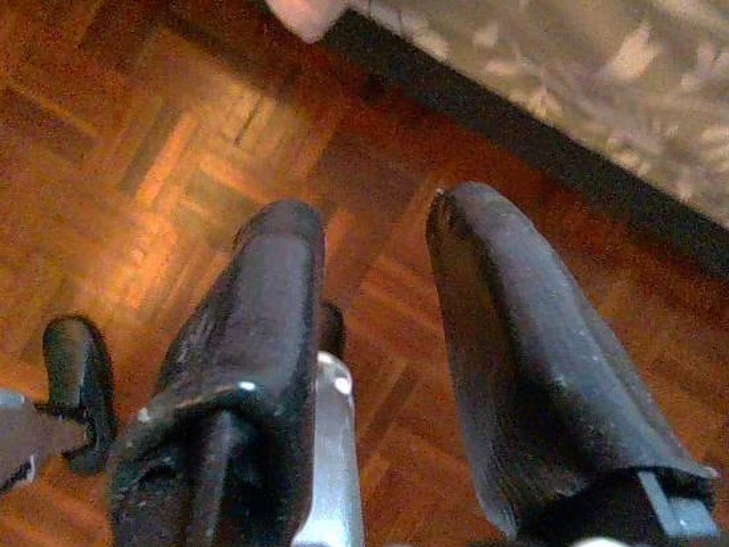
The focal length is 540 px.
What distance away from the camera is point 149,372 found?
0.67 metres

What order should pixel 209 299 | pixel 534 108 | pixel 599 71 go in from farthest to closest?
pixel 534 108, pixel 599 71, pixel 209 299

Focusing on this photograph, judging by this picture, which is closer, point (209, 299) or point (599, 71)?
point (209, 299)

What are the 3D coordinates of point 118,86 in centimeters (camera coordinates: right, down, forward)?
(-30.8, -23.3, 66.3)

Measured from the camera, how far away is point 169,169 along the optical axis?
2.193 feet

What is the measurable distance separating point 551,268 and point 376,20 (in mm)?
455

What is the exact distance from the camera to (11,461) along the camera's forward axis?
43.5cm

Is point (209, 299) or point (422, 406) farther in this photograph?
point (422, 406)

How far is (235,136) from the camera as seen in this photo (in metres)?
0.67

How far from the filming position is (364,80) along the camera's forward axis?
67.1 cm

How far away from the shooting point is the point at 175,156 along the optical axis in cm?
66.8

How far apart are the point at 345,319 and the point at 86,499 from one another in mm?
406

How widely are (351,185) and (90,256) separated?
13.42 inches

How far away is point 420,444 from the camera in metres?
0.70

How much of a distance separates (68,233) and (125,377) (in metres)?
0.20

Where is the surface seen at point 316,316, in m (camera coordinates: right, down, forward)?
(-0.006, 0.006, 0.068)

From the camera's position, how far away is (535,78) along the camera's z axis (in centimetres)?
42.9

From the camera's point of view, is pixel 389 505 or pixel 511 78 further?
pixel 389 505

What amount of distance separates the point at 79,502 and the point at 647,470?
77.9 cm

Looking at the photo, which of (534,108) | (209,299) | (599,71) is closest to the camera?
(209,299)

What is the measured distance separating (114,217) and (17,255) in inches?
5.12

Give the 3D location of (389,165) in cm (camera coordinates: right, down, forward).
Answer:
(3.1, -13.8, 67.9)

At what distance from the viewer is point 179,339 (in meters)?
0.07
